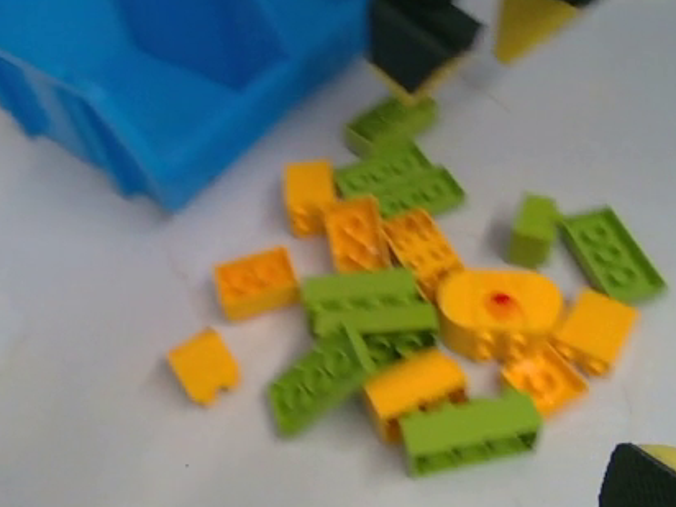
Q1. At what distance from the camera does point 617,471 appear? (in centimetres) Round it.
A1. 10

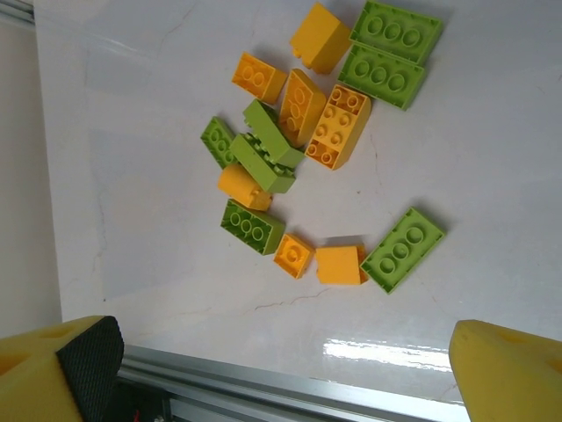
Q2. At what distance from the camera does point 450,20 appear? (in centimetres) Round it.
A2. 24

